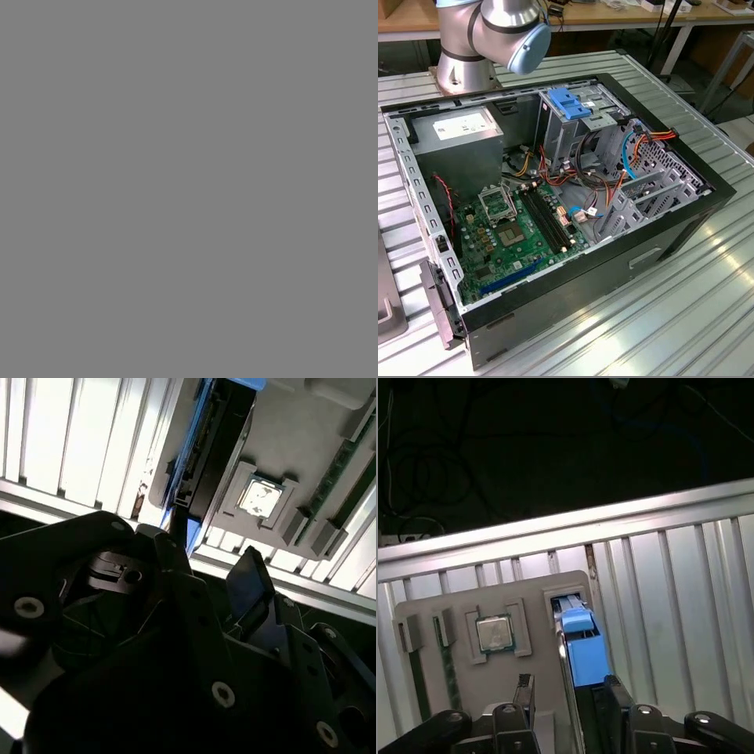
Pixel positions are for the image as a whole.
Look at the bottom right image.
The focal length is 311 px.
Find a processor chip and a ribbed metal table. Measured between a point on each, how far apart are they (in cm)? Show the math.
Processor chip: pixel (493, 633), depth ≈ 31.2 cm
Ribbed metal table: pixel (692, 566), depth ≈ 33.2 cm
Gap in the image plane ≈ 22.1 cm
Depth gap = 33.2 - 31.2 = 2.0 cm
Total distance = √(gap in the image plane² + depth gap²) = √(22.1² + 2.0²) = 22.2 cm
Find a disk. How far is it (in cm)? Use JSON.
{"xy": [584, 648], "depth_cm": 17.3}
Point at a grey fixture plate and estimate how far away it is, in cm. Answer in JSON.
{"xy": [535, 593], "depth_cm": 32.4}
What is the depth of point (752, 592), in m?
0.332
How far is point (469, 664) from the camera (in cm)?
32.4
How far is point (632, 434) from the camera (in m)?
1.153
